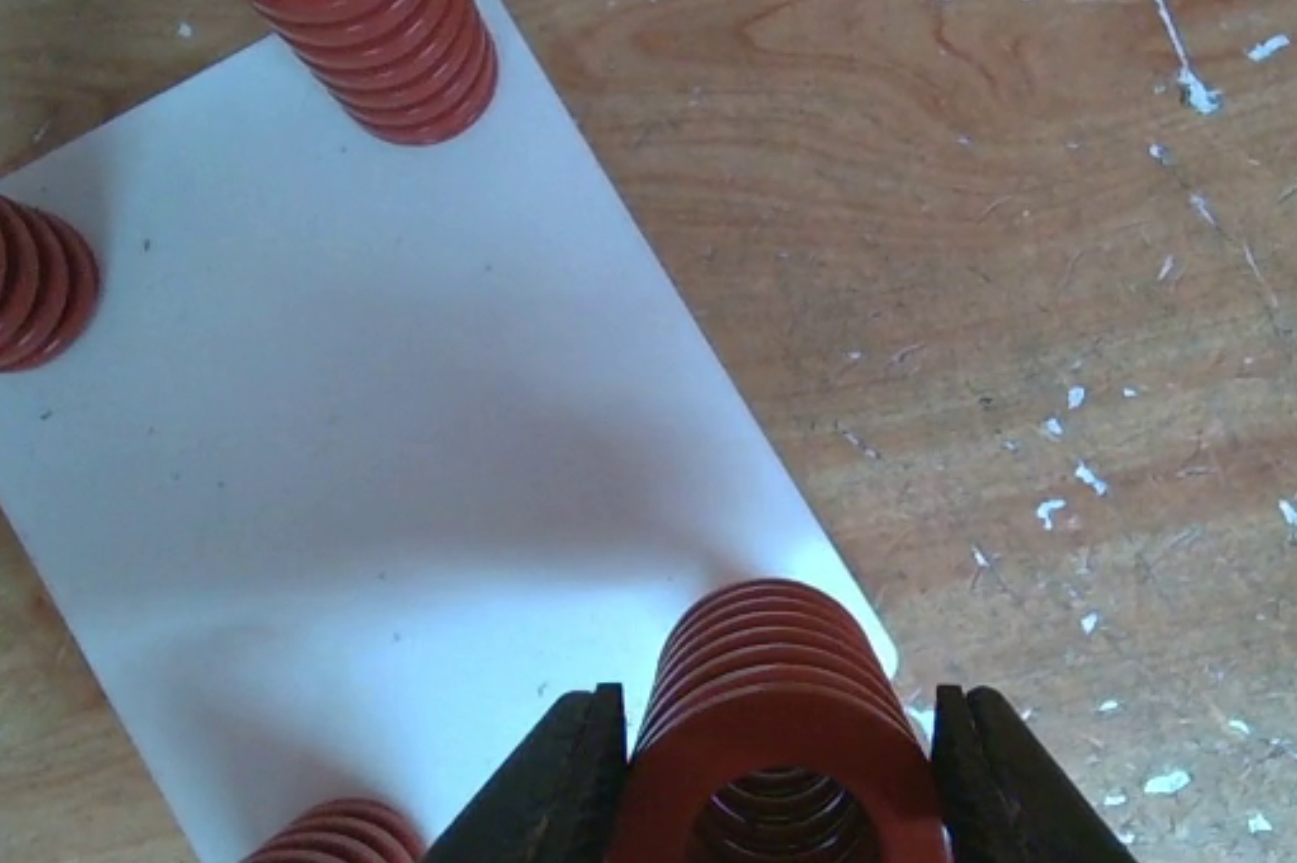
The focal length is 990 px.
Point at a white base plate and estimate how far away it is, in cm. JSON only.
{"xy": [389, 465], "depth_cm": 17.4}
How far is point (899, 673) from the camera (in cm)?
19.1
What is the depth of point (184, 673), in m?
0.169
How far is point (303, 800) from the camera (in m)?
0.168
